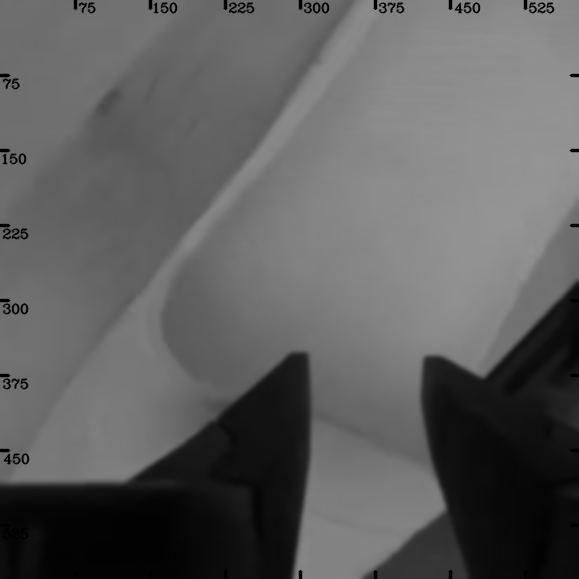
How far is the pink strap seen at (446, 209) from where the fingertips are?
0.07 metres

